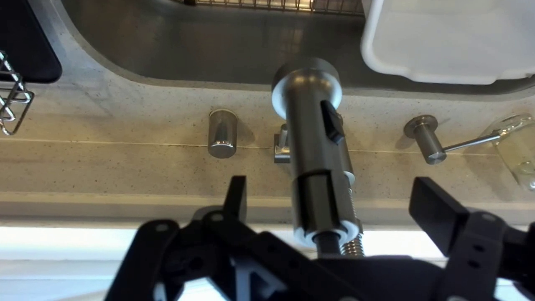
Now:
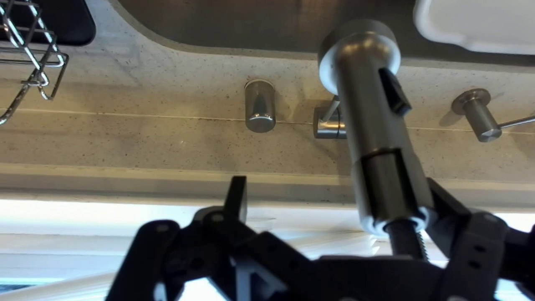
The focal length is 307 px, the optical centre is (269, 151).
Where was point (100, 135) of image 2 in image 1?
[73, 162]
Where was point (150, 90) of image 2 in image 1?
[120, 119]
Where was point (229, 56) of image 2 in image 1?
[192, 89]
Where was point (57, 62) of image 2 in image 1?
[24, 98]
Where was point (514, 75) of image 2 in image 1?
[455, 103]
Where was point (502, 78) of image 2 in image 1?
[445, 105]
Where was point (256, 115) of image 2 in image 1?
[217, 142]
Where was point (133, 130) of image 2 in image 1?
[104, 157]
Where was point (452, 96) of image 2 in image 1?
[402, 122]
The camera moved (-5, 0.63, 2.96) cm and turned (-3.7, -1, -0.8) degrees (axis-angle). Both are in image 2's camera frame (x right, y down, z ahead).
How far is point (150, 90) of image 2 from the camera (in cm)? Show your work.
In image 1: (120, 119)
Lens distortion: small
With the camera's turn undone = (120, 119) rotated by (3.7, 1, 0.8) degrees = (126, 97)
Disparity in x = 126 − 150 = -24 px
Pixels from centre = 126 − 269 = -143 px
Depth = (focal length × move right − pixels from centre × move ahead) / disparity = (307 × (-5) − (-143) × 2.96) / (-24) = (-1535 − (-423.28)) / (-24) = -1111.72 / (-24) = 46.3 cm
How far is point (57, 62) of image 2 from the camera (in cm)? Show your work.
In image 1: (24, 98)
Lens distortion: small
With the camera's turn undone = (24, 98) rotated by (3.7, 1, 0.8) degrees = (30, 75)
Disparity in x = 30 − 57 = -27 px
Pixels from centre = 30 − 269 = -239 px
Depth = (focal length × move right − pixels from centre × move ahead) / disparity = (307 × (-5) − (-239) × 2.96) / (-27) = (-1535 − (-707.44)) / (-27) = -827.56 / (-27) = 30.7 cm
